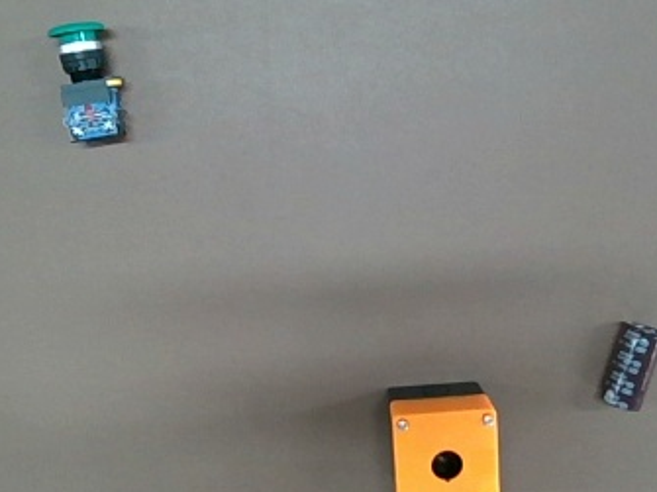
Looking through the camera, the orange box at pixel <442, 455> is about 53.3 centimeters away.
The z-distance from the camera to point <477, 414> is 51.5 centimeters.
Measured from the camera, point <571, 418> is 57.9 centimeters away.
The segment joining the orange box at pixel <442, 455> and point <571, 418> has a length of 11.8 centimeters.
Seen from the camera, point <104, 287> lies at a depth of 56.9 centimeters.
